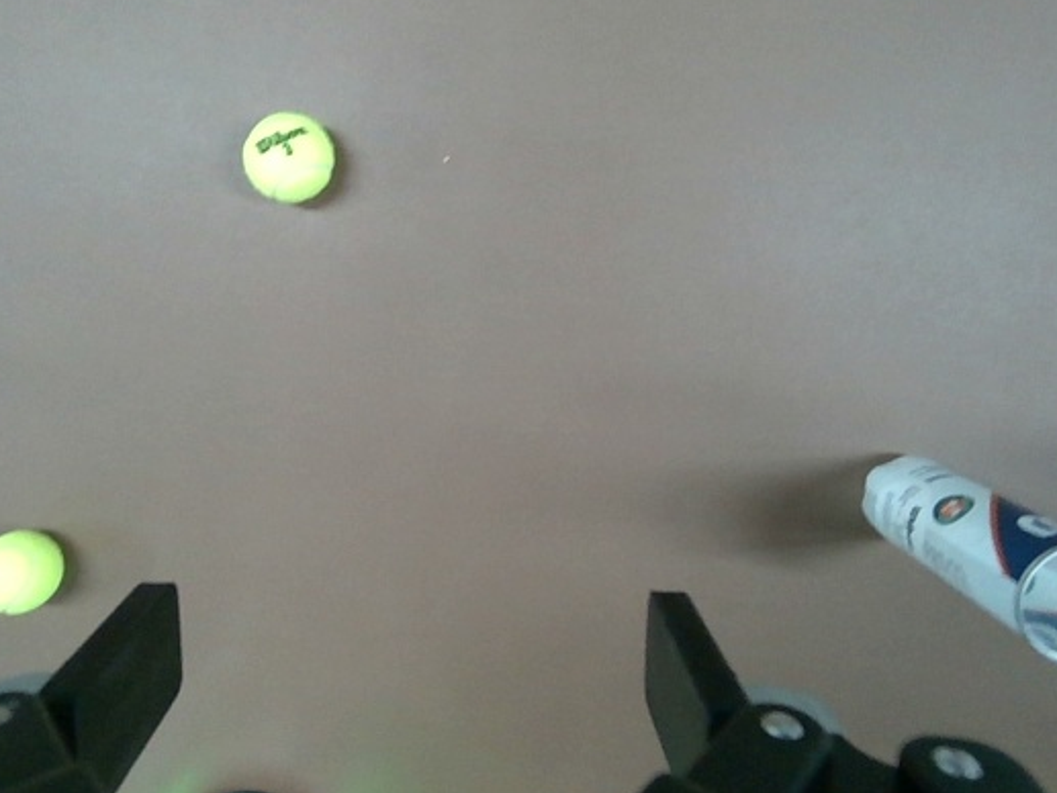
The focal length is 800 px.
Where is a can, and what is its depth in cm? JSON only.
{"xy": [1023, 567], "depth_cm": 48.0}
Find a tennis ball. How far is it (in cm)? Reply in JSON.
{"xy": [287, 154], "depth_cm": 59.1}
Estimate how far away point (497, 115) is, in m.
0.645
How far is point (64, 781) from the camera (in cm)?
8.6
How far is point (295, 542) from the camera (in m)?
0.692
